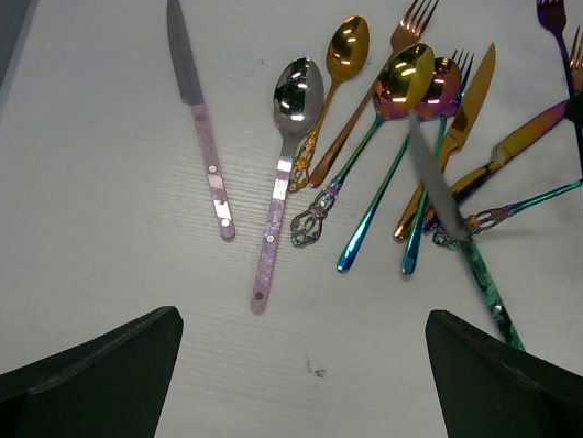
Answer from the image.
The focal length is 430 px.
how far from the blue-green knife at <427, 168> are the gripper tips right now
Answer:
Approximately 26.3 cm
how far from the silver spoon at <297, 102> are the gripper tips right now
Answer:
Approximately 24.6 cm
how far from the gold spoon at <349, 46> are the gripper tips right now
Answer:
Approximately 29.7 cm
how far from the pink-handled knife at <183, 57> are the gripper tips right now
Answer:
Approximately 30.9 cm
